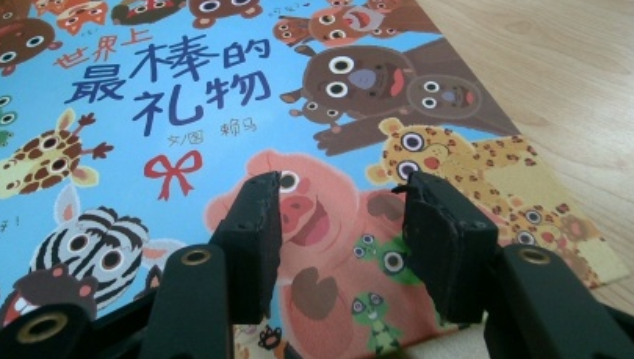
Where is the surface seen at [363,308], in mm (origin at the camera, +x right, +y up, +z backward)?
(14, -37, -99)

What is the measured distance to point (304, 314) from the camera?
0.099 metres

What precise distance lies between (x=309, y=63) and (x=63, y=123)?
0.115 meters

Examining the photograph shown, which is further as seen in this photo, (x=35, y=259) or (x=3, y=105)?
(x=3, y=105)

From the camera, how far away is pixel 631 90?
0.538 feet

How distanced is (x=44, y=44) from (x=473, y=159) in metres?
0.227

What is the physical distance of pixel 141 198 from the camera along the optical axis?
0.126 m

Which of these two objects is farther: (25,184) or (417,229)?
(25,184)

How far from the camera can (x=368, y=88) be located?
5.83 inches

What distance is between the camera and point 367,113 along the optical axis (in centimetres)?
14.0

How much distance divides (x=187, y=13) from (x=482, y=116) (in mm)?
166

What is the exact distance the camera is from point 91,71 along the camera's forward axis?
0.558 feet

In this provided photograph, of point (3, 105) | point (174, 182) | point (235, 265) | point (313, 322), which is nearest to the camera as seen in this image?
point (235, 265)

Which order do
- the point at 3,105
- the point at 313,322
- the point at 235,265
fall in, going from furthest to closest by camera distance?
the point at 3,105, the point at 313,322, the point at 235,265

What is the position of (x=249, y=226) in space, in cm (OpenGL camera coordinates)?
(-1.4, -1.0, -7.0)

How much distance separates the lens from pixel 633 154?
0.145 meters

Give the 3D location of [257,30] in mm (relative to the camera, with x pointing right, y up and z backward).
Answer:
(-31, 78, -177)

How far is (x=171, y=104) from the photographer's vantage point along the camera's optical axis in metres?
0.152

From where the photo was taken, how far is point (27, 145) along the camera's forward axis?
5.75 inches

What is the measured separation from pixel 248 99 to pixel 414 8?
10.1 centimetres

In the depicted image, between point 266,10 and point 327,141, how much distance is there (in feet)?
0.329

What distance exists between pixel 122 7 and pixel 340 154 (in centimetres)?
17.1

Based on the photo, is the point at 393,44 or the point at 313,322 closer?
the point at 313,322
